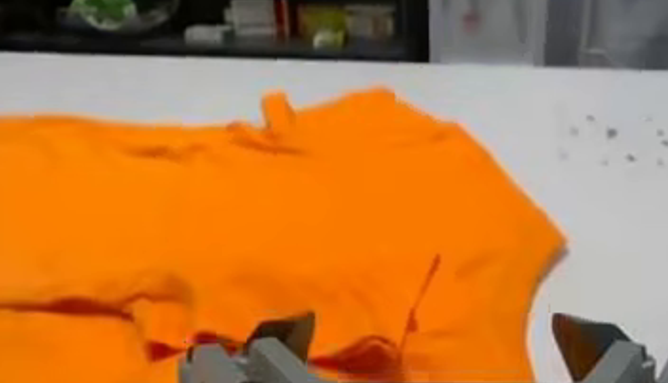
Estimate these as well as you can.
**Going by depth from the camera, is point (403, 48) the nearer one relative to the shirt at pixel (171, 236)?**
no

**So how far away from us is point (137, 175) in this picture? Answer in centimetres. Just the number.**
47.7

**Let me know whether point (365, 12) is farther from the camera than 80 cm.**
yes

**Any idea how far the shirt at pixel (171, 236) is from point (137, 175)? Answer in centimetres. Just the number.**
9.4

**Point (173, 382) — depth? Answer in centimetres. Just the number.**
28.4

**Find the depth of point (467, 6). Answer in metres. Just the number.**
1.527

